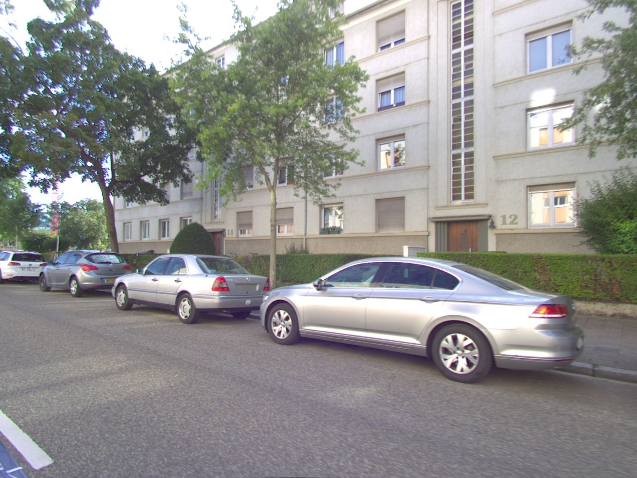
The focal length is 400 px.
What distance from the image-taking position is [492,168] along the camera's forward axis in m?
17.1

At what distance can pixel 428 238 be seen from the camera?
18.6m

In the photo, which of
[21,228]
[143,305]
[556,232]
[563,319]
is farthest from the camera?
[21,228]

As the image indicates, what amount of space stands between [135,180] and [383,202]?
14519 millimetres

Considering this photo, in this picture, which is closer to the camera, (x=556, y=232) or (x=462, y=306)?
(x=462, y=306)

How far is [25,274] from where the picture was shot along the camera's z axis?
16.5 meters

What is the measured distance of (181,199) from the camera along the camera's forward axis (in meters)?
31.2

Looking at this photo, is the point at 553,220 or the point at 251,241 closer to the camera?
the point at 553,220

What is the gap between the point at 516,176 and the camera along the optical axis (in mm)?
16473

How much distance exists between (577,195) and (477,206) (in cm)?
359

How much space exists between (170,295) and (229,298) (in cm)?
148

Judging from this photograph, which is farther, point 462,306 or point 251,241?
point 251,241

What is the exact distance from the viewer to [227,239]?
89.6ft

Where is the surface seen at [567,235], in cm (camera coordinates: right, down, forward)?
(924, -13, 1531)

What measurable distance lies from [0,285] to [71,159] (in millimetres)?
6223

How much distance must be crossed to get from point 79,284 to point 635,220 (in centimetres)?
1562

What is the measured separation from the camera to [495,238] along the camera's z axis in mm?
16981

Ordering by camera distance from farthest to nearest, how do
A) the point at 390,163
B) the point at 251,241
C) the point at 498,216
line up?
1. the point at 251,241
2. the point at 390,163
3. the point at 498,216

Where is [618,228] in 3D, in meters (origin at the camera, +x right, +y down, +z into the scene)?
(7.33, -0.25, 10.15)

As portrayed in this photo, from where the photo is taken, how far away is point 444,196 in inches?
726

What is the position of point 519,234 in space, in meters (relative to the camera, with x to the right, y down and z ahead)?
(7.99, -0.18, 16.28)

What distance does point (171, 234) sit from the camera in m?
31.6

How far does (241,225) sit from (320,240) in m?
6.98
